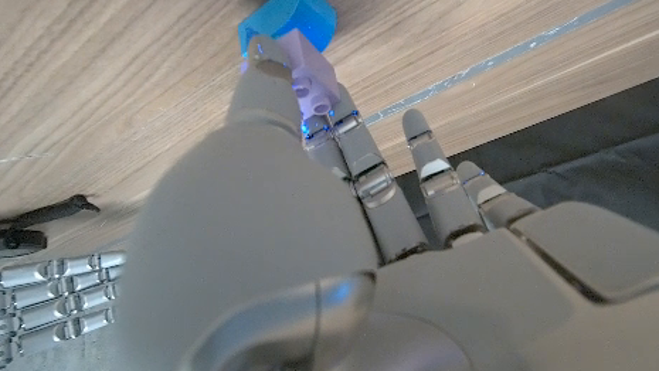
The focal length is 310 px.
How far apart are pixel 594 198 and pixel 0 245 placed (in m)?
0.747

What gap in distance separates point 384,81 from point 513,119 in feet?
0.875

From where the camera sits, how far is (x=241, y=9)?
17.6cm

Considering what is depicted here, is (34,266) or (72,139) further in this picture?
(34,266)

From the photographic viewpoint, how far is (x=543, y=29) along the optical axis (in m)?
0.237

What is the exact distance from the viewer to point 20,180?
317 millimetres

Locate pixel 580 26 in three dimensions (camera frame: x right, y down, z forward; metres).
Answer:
(0.217, -0.127, 0.242)

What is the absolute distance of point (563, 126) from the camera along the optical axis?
438 millimetres

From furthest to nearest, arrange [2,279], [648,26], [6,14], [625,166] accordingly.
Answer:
[625,166], [2,279], [648,26], [6,14]

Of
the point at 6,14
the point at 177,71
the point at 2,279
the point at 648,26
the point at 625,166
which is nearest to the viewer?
the point at 6,14

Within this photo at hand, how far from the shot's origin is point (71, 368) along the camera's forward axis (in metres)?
0.859

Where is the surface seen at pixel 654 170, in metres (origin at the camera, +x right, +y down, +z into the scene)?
(0.443, -0.018, 0.374)

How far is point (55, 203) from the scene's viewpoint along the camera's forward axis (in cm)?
38.1

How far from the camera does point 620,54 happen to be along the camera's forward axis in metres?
0.301

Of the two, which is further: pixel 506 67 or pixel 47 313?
pixel 47 313

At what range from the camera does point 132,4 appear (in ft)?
0.541

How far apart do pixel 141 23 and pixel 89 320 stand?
0.326 m

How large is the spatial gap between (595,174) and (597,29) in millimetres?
245

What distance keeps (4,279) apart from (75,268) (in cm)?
4.9

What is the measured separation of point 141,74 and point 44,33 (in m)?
0.046

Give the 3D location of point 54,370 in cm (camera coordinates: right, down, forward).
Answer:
(-62.0, 38.8, 83.2)

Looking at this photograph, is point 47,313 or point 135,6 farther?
point 47,313

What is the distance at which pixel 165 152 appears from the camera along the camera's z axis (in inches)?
12.52
